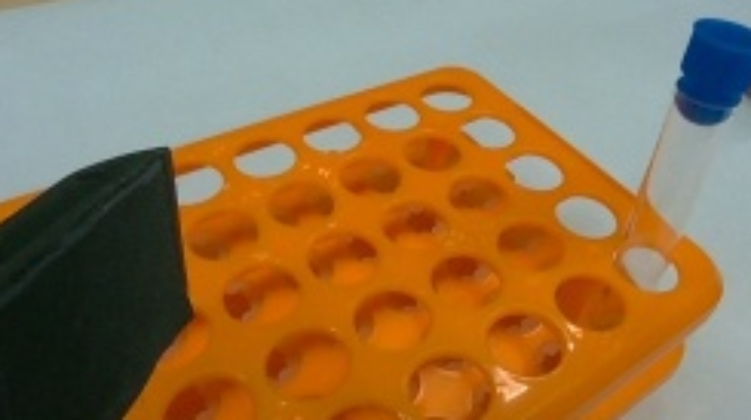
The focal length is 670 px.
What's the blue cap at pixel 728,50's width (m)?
0.014

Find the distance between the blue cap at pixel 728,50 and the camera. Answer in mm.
137

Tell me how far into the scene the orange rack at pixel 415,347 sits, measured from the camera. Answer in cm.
15.3

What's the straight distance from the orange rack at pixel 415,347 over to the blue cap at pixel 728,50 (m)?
0.094

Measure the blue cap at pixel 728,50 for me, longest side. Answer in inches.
0.9

